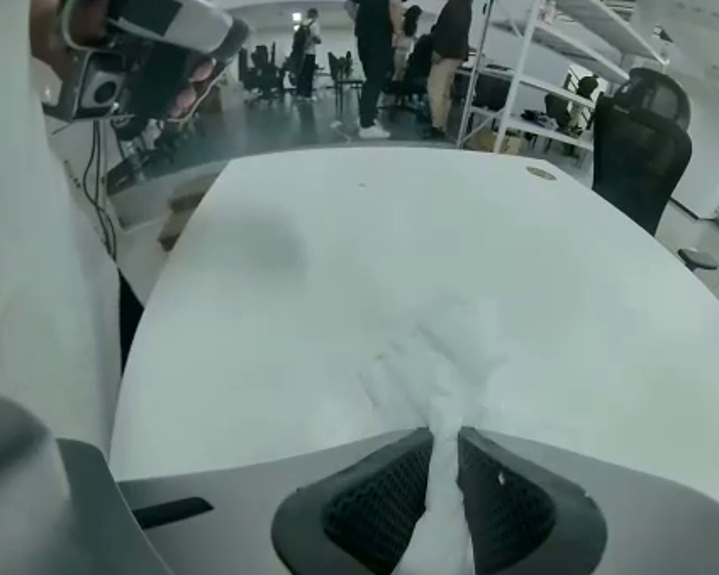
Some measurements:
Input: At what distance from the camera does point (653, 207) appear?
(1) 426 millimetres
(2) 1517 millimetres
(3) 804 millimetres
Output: 1
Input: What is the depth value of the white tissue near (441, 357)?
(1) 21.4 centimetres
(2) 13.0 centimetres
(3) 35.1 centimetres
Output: 2
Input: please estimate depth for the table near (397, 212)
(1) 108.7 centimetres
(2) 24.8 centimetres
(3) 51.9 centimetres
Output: 2
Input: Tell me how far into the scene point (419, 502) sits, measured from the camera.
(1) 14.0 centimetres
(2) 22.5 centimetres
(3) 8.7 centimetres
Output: 3
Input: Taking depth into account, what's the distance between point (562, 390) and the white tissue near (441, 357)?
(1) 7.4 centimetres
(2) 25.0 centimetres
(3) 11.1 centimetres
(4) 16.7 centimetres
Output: 1
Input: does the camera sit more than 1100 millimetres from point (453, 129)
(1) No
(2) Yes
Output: 2
